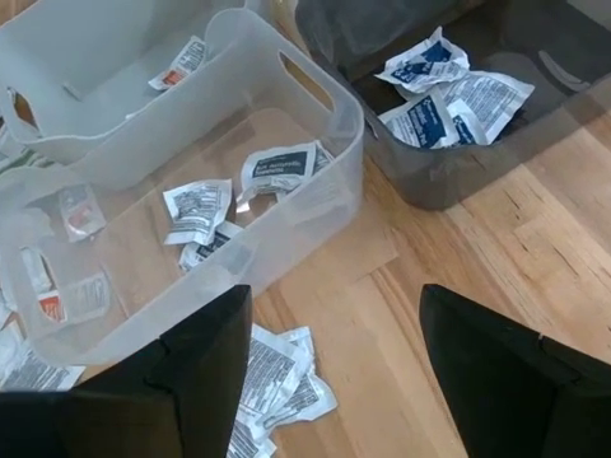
> Forward gap along the approach axis between gripper tips and the dark bin at (x=443, y=177)? [inches] No need to be exact. Reply in plain English.
Roughly 5 inches ahead of the tips.
